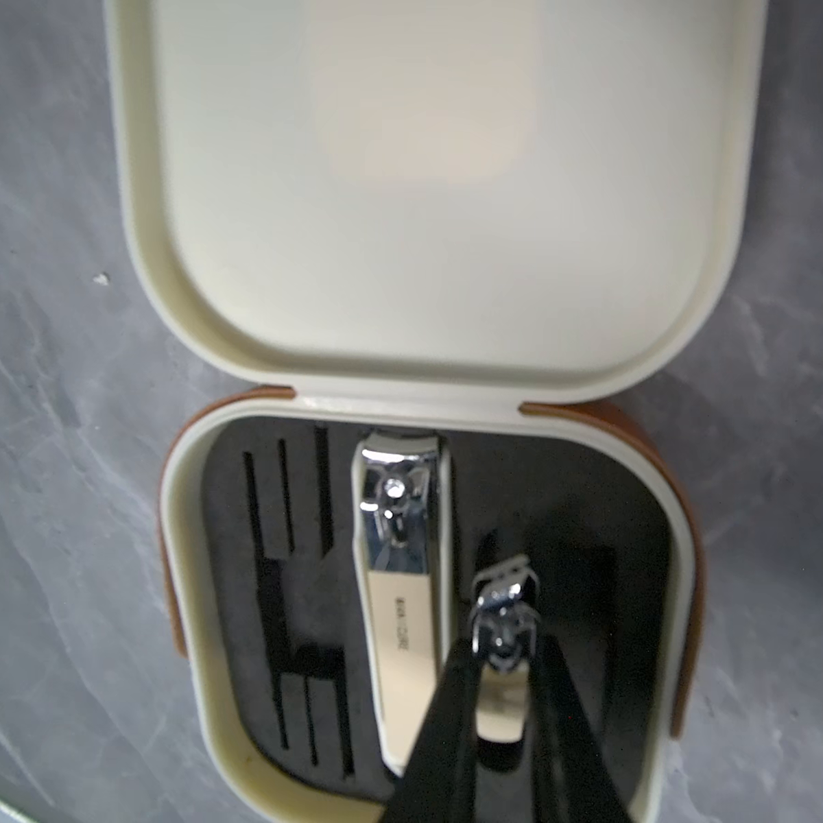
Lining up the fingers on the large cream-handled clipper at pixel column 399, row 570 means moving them 1.7 centimetres left and 1.8 centimetres up.
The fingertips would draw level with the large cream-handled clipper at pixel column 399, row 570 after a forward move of 0.7 centimetres.
